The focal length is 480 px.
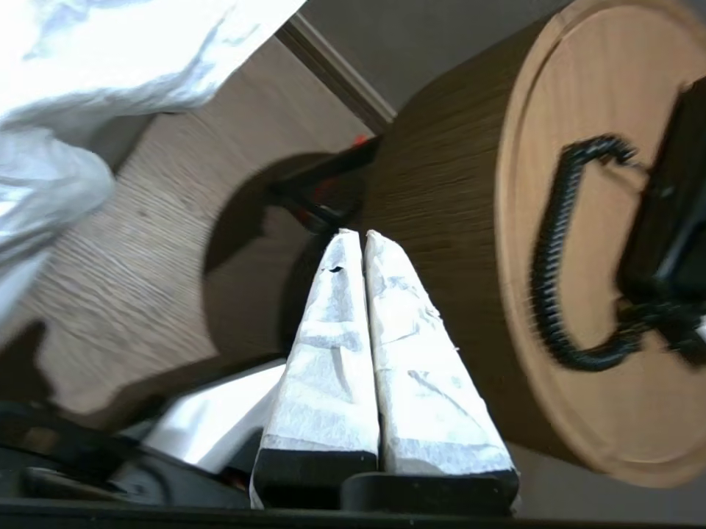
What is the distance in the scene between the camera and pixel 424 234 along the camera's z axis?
14.19 inches

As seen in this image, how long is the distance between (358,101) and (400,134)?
658 millimetres

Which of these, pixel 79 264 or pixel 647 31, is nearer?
pixel 647 31

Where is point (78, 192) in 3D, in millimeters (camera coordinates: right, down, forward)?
(-137, -36, 228)

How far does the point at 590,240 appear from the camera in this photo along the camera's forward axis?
0.361 m

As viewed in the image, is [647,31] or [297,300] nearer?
[647,31]

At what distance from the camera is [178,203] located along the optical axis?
845mm

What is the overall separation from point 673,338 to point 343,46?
2.543ft

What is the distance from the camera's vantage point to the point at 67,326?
0.749 meters

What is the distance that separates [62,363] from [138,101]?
704 mm

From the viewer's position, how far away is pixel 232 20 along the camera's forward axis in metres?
0.237

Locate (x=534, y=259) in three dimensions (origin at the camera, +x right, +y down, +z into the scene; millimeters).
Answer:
(121, -3, 323)

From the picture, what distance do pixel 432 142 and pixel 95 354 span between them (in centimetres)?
68.5

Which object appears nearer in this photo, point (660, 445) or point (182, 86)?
point (182, 86)

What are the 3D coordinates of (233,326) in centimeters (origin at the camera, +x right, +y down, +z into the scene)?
(-23.0, 12.2, 90.8)

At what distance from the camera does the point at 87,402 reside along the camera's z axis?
767 mm

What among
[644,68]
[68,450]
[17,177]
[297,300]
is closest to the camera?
[17,177]

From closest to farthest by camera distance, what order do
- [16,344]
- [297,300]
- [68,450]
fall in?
1. [68,450]
2. [16,344]
3. [297,300]

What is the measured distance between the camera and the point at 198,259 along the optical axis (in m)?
0.868

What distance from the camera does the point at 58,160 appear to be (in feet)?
0.648

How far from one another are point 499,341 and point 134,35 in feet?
0.885

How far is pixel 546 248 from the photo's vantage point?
0.321 meters

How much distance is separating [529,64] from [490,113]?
1.60 inches
